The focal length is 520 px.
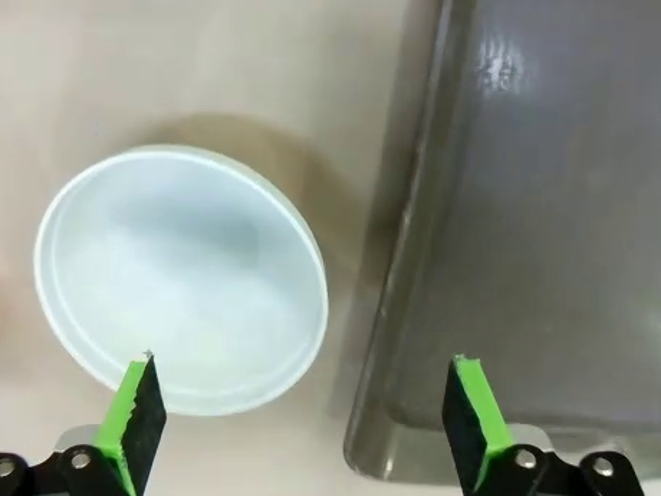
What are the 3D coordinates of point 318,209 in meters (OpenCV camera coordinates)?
(-0.005, -0.016, 0.218)

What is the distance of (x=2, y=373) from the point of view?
0.271 metres

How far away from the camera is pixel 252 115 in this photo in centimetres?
20.0

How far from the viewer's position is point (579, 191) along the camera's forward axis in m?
0.209

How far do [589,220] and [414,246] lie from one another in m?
0.082

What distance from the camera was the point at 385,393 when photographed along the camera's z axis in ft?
0.851

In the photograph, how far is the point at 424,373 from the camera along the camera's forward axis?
25.4 centimetres

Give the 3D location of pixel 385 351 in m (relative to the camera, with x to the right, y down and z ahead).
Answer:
(0.026, 0.048, 0.236)

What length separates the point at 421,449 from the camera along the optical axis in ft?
0.885

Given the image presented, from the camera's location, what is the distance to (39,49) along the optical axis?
187 millimetres

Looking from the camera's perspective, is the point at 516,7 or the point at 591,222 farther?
the point at 591,222

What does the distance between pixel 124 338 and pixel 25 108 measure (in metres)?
0.117

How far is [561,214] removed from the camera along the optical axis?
21.4cm

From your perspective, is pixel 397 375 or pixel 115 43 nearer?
pixel 115 43

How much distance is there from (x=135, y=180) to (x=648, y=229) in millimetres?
237

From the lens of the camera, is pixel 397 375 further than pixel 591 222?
Yes

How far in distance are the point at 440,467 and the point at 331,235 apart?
14.7 cm
